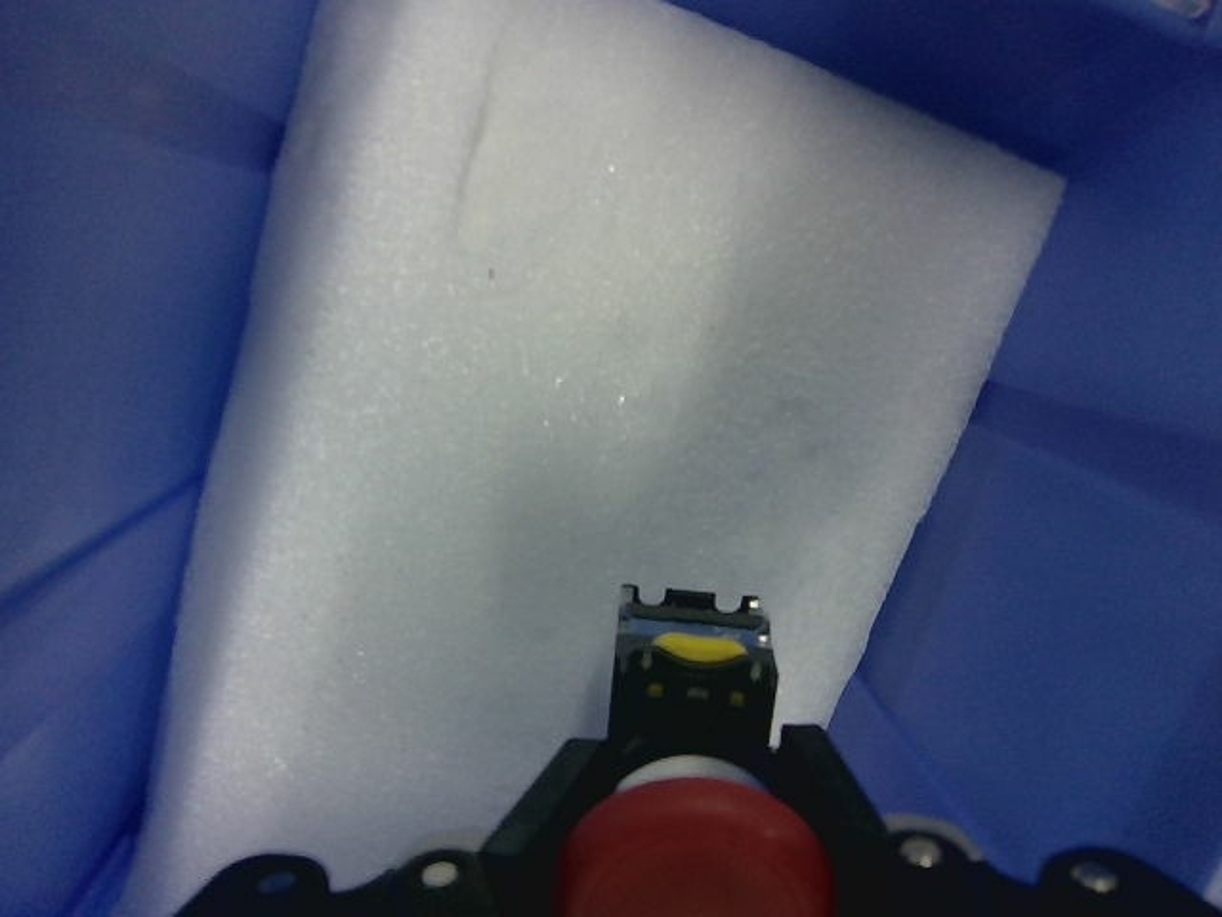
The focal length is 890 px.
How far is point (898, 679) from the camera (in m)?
0.213
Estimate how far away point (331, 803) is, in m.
0.224
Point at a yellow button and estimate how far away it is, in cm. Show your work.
Location: (694, 648)
Endpoints: (653, 643), (746, 654)
Size in pixels = √((746 - 653)² + (654 - 643)²) = 94 px
Physical size ≈ 1.6 cm
Distance from the camera = focal length × physical size / size in pixels = 890 × 1.6 / 94 = 15.1 cm
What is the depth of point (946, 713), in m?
0.191
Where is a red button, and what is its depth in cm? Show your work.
Location: (694, 845)
Endpoints: (566, 847), (821, 847)
Size in pixels = 821 - 566 = 255 px
Physical size ≈ 3.4 cm
Distance from the camera = focal length × physical size / size in pixels = 890 × 3.4 / 255 = 11.9 cm
